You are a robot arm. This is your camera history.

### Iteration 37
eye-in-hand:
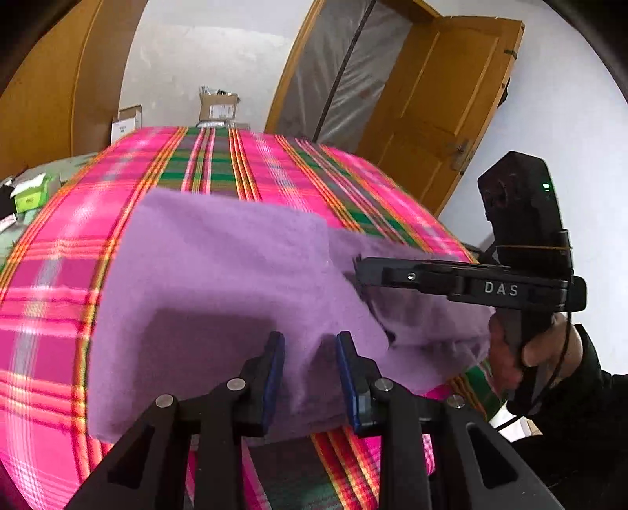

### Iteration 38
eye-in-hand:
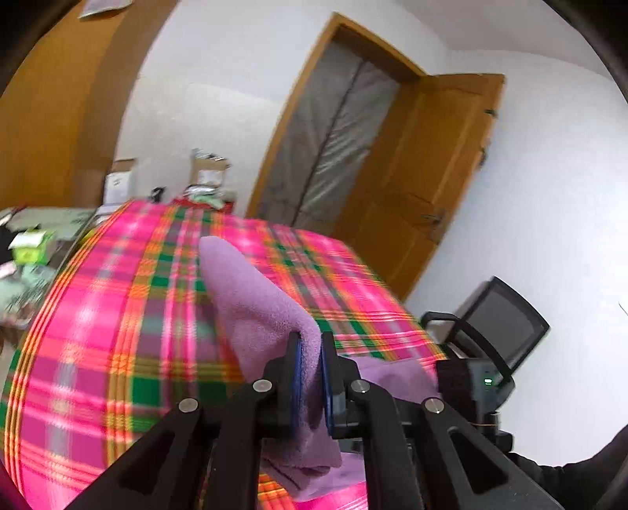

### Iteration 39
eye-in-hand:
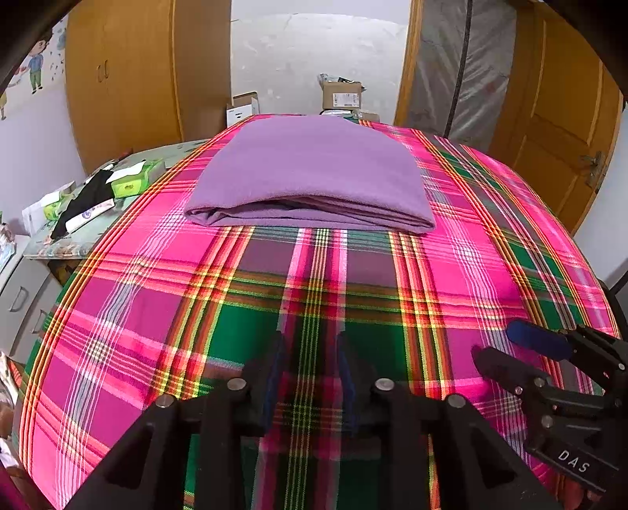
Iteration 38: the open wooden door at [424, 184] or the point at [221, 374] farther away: the open wooden door at [424, 184]
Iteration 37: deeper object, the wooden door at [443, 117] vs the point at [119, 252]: the wooden door at [443, 117]
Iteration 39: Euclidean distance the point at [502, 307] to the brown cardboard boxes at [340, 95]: 121.1 cm
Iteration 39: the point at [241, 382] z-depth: 7.5 cm
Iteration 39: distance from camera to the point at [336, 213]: 18.8 cm
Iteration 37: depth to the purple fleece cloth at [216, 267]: 15.8 cm
